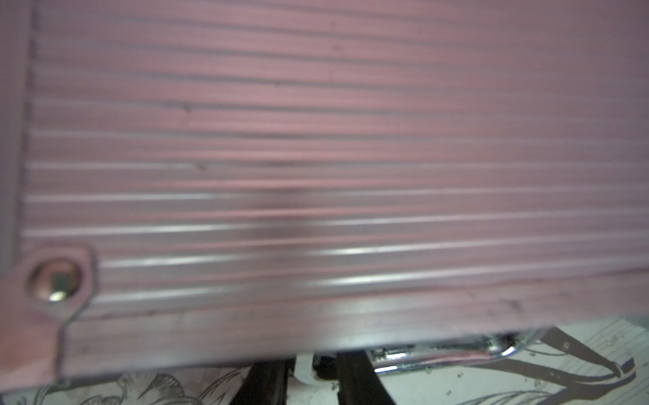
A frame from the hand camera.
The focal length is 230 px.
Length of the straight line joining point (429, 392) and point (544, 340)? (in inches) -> Looks like 2.6 inches.
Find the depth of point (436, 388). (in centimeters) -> Close to 10.4 centimeters.
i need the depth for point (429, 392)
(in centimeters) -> It's roughly 10.3 centimeters from the lens.
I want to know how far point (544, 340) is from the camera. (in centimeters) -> Estimated at 11.4 centimeters.
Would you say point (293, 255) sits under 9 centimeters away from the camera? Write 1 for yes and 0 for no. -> 1
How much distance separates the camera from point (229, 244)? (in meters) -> It's 0.052 meters away.
